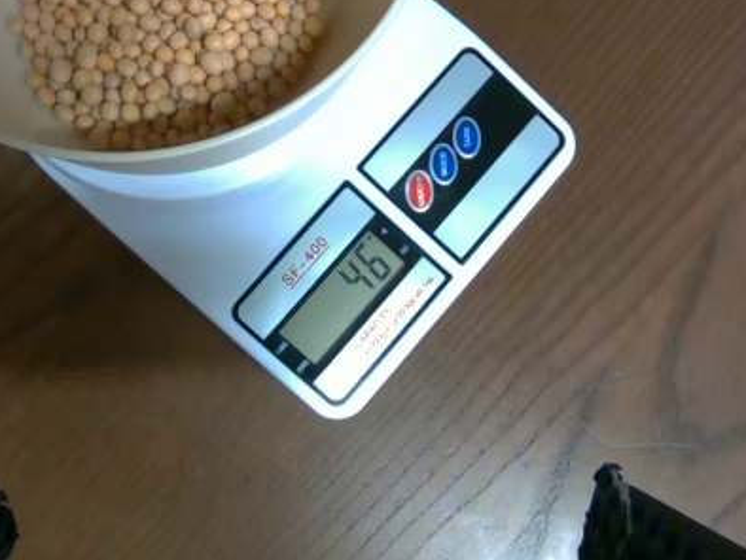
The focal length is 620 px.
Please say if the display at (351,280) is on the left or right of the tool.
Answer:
right
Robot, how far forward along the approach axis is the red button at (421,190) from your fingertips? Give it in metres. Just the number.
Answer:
0.165
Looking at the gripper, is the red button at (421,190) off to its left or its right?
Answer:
right
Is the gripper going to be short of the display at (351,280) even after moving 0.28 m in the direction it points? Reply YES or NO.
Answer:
NO
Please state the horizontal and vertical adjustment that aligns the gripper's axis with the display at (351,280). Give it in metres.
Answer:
0.019 to the right, then 0.026 down
